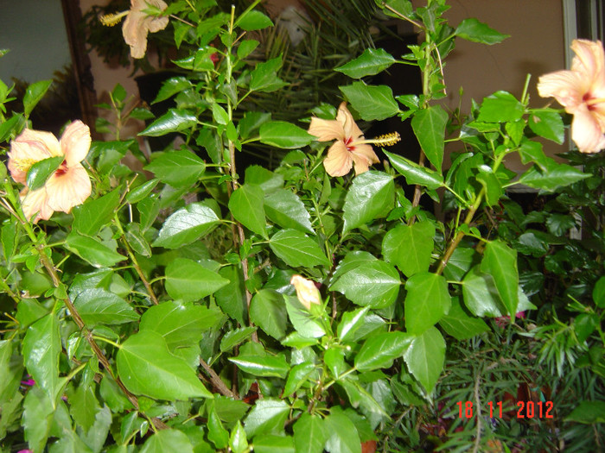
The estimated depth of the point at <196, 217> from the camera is 76.1 cm.
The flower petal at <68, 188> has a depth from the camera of 68.2 cm.
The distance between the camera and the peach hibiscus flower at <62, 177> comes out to 69.0 cm.
